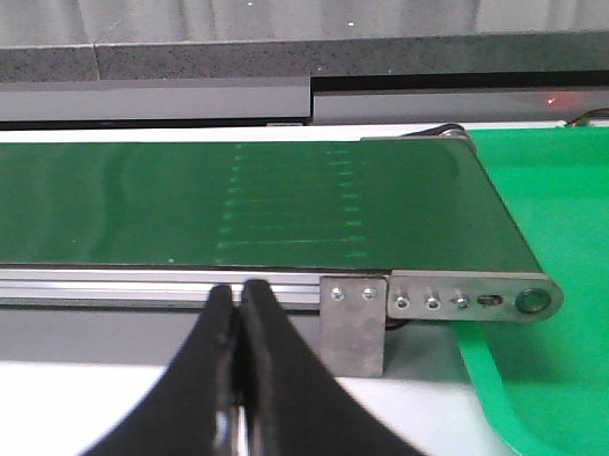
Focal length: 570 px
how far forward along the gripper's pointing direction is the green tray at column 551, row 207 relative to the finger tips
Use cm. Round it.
30 cm.
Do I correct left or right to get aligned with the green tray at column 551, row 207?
Right.
